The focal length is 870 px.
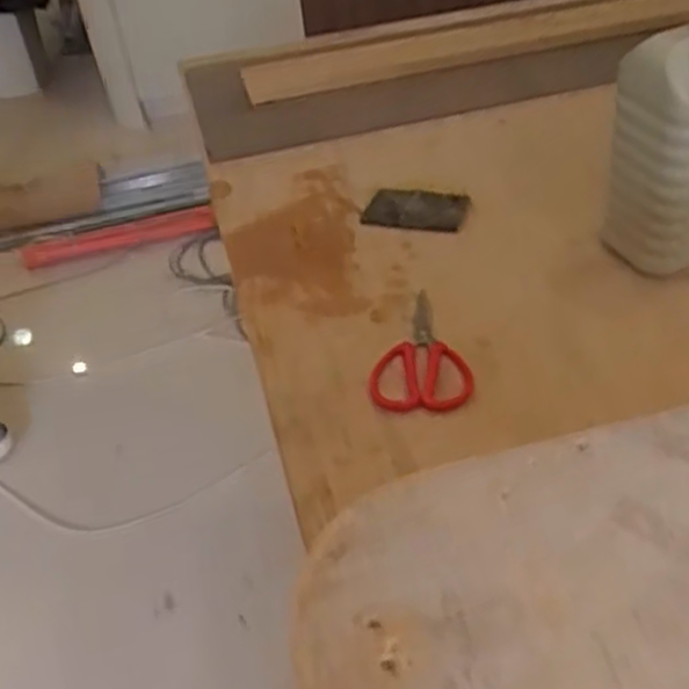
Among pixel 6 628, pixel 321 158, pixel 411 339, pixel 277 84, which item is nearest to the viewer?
pixel 411 339

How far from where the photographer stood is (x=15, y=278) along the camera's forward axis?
223.4 centimetres

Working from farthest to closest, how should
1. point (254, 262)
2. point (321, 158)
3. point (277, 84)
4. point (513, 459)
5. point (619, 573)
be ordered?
point (277, 84), point (321, 158), point (254, 262), point (513, 459), point (619, 573)

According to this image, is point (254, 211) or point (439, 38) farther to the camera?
point (439, 38)

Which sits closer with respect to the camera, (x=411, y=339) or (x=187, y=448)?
(x=411, y=339)

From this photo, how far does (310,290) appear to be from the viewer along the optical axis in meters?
0.901

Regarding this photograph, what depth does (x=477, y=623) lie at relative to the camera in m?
0.350

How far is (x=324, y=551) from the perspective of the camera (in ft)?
1.258

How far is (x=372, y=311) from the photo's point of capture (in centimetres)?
86.0

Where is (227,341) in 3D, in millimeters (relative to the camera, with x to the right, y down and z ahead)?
(-266, -7, 2005)

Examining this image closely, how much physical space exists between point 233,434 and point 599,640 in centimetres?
146.1

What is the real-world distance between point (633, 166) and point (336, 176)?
0.359 m

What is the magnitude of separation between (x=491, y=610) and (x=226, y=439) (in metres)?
1.441

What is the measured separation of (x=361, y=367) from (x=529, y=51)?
68.9 cm

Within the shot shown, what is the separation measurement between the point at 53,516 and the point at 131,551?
0.168 metres

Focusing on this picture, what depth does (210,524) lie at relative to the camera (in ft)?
5.585

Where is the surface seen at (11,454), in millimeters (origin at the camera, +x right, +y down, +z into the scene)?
(-680, 223, 1822)

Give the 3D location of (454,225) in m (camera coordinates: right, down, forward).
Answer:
(0.120, -0.130, 0.943)

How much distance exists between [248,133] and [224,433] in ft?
2.278

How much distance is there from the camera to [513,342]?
820mm

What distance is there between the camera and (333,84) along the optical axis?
1.235 metres

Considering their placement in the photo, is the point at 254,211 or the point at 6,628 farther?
the point at 6,628

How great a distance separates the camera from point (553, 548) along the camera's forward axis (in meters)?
0.370
